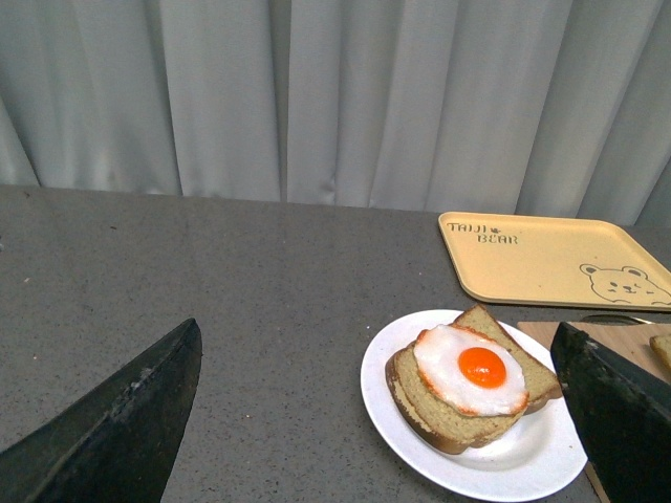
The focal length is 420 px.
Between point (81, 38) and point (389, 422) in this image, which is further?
point (81, 38)

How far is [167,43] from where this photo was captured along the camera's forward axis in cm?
60.0

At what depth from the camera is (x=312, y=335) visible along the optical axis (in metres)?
0.465

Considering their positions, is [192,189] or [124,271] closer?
[124,271]

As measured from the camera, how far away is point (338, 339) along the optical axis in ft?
1.521

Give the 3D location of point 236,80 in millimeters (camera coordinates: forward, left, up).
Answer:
(624, 147, 266)

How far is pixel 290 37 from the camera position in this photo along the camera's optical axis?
0.573 m

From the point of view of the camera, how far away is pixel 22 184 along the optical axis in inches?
30.00

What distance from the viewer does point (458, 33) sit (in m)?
0.575

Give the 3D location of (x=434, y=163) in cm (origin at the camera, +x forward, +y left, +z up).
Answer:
(68.3, -16.3, 15.3)

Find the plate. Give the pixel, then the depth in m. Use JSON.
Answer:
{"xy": [524, 465], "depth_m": 0.334}

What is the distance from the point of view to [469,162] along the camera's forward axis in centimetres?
67.7

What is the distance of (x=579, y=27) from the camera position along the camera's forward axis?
57.7cm

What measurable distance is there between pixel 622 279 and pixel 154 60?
0.763 metres

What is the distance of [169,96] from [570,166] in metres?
0.650

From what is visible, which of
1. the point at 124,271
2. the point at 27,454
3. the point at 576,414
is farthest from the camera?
the point at 124,271

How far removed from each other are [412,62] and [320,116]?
0.509 feet

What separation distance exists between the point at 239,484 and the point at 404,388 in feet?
0.510
